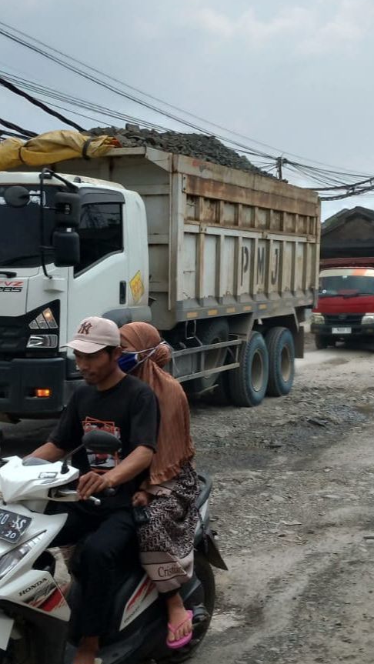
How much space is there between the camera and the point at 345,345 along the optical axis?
21.6 m

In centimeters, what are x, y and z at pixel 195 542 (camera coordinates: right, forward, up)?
(4, 427, -95)

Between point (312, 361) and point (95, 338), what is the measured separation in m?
15.3

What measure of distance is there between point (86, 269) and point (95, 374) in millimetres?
4720

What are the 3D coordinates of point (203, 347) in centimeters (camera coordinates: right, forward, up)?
(19, 1066, -17)

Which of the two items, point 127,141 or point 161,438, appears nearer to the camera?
point 161,438

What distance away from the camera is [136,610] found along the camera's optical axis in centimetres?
379

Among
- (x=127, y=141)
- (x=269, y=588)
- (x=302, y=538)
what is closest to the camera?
(x=269, y=588)

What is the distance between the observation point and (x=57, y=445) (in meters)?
3.92

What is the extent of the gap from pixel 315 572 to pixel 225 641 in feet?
3.76

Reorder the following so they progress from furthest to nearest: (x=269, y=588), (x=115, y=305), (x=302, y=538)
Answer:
(x=115, y=305) > (x=302, y=538) > (x=269, y=588)

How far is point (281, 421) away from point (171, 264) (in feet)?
7.69

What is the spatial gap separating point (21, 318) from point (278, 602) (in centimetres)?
369

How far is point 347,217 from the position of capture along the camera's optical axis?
37414 mm

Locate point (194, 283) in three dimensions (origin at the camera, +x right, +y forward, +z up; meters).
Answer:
(0.08, 10.40, 0.53)

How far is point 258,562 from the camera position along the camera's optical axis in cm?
586

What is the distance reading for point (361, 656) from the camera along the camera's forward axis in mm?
4369

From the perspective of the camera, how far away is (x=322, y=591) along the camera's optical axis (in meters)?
5.30

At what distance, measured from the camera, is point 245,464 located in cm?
866

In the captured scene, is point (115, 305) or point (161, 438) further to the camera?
point (115, 305)

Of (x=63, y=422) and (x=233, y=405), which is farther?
(x=233, y=405)

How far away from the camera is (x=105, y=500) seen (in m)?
3.74

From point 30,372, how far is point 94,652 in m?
4.47
